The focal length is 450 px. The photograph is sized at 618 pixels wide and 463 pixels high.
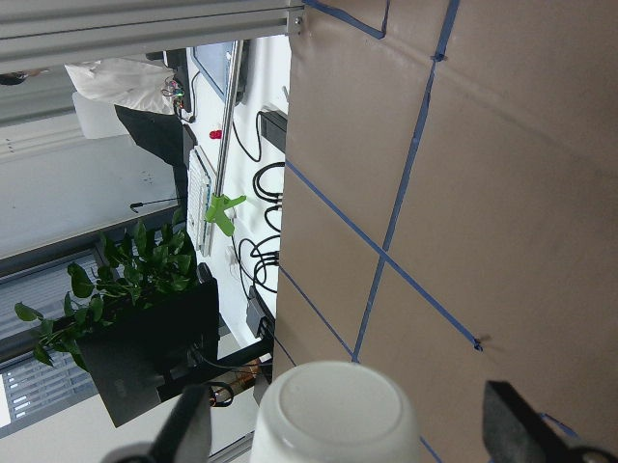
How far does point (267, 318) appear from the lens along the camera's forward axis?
1.190 m

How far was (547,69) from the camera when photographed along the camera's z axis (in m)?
0.327

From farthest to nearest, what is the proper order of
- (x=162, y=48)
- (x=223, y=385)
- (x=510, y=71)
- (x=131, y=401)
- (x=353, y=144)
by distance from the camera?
(x=223, y=385) → (x=131, y=401) → (x=353, y=144) → (x=162, y=48) → (x=510, y=71)

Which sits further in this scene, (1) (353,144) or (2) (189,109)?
(2) (189,109)

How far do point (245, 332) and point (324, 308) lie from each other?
2.541 feet

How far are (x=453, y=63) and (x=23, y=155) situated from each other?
3566mm

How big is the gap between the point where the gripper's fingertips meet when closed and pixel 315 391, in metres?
0.012

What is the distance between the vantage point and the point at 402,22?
426mm

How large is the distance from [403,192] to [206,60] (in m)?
0.641

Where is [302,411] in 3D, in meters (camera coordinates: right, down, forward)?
(-0.003, 0.064, 0.160)

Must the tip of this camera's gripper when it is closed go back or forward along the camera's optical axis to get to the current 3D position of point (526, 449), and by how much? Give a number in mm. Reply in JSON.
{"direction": "back", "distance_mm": 45}

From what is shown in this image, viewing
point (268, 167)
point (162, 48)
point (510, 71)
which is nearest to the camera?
point (510, 71)

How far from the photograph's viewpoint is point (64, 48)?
1.350ft

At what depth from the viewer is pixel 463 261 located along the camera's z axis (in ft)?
1.507

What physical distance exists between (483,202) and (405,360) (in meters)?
0.283

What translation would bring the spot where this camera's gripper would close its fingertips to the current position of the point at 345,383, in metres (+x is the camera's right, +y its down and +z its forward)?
(0.001, -0.001, 0.008)

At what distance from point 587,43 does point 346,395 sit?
0.289 metres

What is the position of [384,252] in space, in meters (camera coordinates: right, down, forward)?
(0.093, 0.026, 0.569)

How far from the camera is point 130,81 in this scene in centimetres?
145.0

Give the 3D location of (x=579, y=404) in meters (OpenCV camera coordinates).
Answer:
(0.240, 0.155, 0.400)

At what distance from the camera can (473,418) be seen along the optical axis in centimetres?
52.9

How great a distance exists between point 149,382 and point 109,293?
198.0cm

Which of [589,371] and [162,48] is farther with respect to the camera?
[162,48]

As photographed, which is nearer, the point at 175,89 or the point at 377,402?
the point at 377,402

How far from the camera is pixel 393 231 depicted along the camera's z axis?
54.3 cm

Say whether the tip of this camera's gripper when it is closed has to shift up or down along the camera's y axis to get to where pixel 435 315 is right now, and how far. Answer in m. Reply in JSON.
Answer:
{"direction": "down", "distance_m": 0.041}

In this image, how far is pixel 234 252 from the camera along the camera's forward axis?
1287 millimetres
